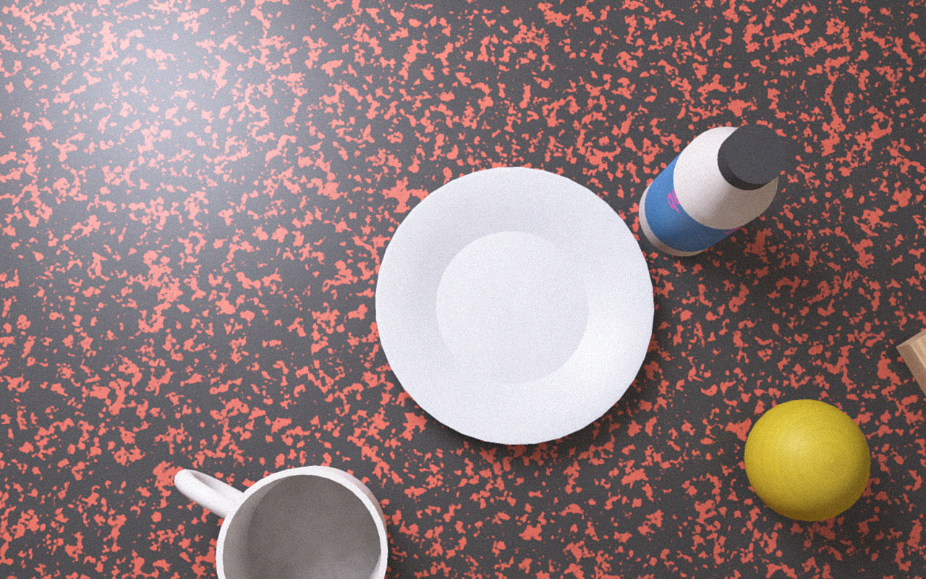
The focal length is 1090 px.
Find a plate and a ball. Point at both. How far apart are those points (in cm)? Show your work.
Plate: pixel (514, 305), depth ≈ 63.6 cm
Ball: pixel (807, 460), depth ≈ 57.3 cm
Gap across the image ≈ 17.1 cm
Depth gap = 63.6 - 57.3 = 6.3 cm
Straight-line distance = √(gap across the image² + depth gap²) = √(17.1² + 6.3²) = 18.2 cm
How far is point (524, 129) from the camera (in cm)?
65.6
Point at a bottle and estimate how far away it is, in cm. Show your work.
Position in the image: (712, 188)
Opposite edges: (680, 154), (748, 222)
Size in the image = √((748 - 680)² + (222 - 154)²) = 96 px
Real size ≈ 5.0 cm
Distance = focal length × real size / size in the image = 1090 × 5.0 / 96 = 56.8 cm
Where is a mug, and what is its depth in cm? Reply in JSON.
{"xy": [294, 525], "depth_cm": 60.9}
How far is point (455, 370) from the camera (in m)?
0.625
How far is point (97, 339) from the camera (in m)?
0.620
